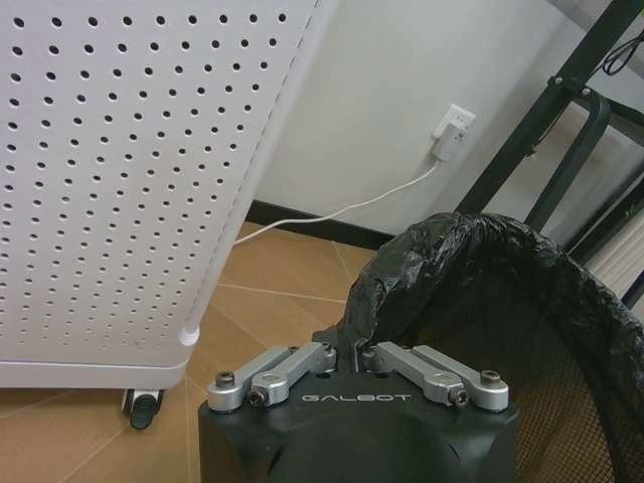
Prompt: How far from the camera would you say the spot at [536, 219] is? In centimetres, please.
Response: around 80 centimetres

Prompt: So which is further, the spot at [64, 343] or the spot at [557, 134]?
Response: the spot at [557, 134]

Prompt: Give the depth of the spot at [608, 244] relative to the camera. In centimetres, please.
Response: around 124 centimetres

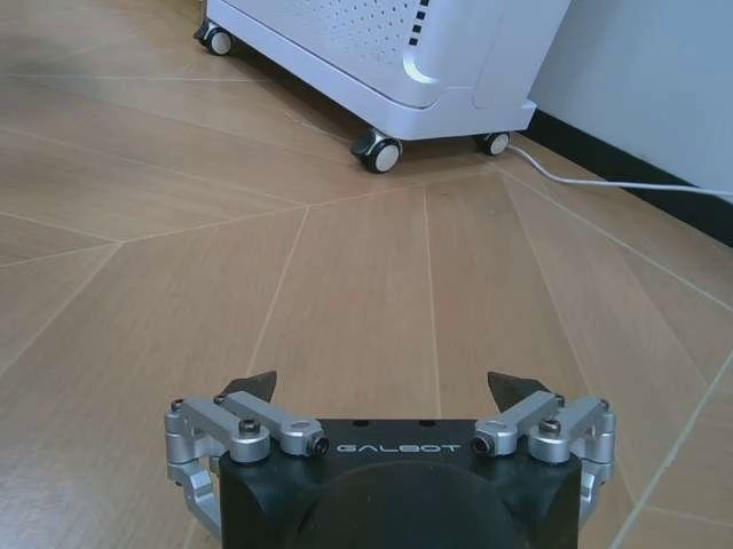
Prompt: How far from the camera would you say the spot at [664, 232] is? In centimetres, please.
Response: around 71 centimetres

Prompt: So which is further, the spot at [422, 81] or the spot at [615, 503]?
Response: the spot at [422, 81]

Prompt: Give the depth of the spot at [718, 108] relative to the camera. In centimetres, please.
Response: around 71 centimetres

